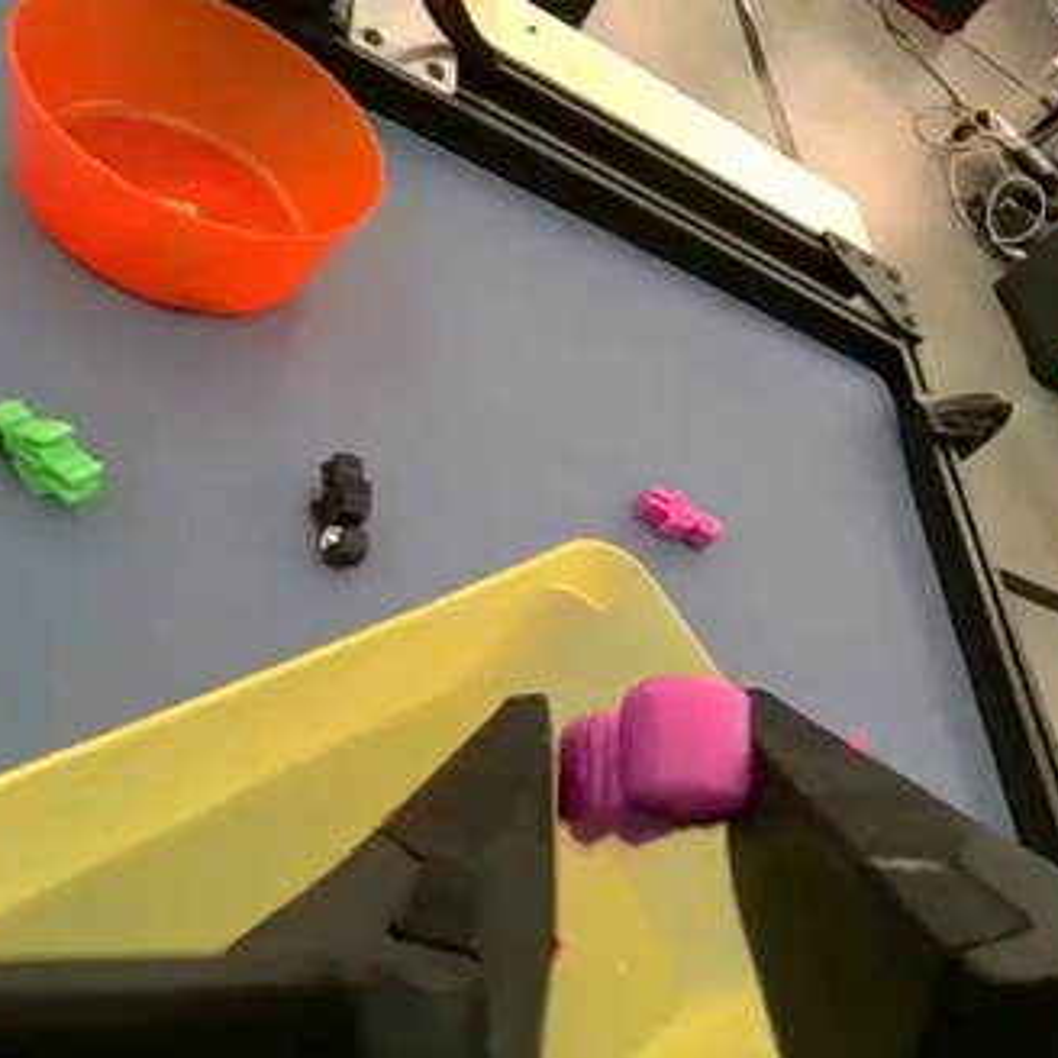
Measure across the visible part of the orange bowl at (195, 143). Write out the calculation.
Real span ~ 11.4 cm
Edges: (17, 156), (379, 156)
Apparent span = 379 - 17 = 362 px
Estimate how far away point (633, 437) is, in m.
0.429
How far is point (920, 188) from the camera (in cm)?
356.4
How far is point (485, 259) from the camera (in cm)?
44.2
